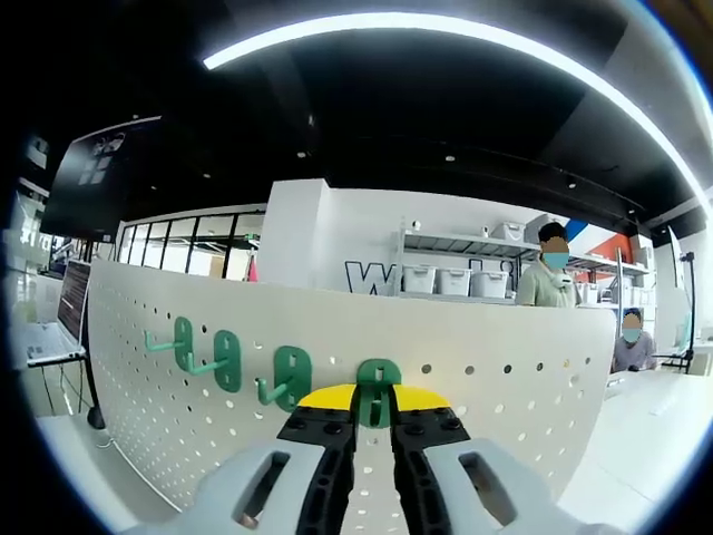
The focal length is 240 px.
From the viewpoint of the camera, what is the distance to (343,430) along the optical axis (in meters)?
0.066

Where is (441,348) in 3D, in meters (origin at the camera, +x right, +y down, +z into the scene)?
(0.040, 0.041, 0.123)

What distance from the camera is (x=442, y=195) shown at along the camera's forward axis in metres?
2.727

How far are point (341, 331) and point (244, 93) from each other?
2527mm

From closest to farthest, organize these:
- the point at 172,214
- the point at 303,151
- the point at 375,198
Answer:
the point at 303,151, the point at 375,198, the point at 172,214

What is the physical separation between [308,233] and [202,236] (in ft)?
8.671

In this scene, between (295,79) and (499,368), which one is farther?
(295,79)

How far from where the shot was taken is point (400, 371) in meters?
0.123

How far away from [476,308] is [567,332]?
3.03 inches

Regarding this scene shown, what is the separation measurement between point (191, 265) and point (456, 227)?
4.476m

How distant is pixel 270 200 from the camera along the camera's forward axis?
2755 mm

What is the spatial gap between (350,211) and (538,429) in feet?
9.495

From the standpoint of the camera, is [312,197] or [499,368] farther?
[312,197]

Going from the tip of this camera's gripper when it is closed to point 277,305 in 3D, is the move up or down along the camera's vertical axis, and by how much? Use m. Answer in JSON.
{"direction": "up", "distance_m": 0.036}

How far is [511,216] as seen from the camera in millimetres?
2561

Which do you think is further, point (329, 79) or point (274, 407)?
point (329, 79)

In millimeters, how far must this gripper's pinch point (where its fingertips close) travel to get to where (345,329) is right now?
35

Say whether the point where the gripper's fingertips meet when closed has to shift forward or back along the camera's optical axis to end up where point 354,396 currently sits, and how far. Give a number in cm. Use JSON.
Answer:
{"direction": "back", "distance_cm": 2.7}

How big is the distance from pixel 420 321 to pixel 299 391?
8.4 centimetres

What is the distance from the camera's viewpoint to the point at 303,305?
5.23 inches

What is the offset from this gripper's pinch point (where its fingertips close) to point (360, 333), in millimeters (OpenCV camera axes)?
(-16, -23, 0)

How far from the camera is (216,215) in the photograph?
3563 mm

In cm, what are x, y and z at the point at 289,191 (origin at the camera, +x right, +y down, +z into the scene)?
(-101.2, -105.7, 274.0)

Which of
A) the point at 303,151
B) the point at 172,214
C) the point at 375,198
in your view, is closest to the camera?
the point at 303,151

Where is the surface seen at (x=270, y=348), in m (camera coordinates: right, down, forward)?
(-0.061, 0.045, 0.131)

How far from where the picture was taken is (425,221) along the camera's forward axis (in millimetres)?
2691

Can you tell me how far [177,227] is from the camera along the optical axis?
3.707m
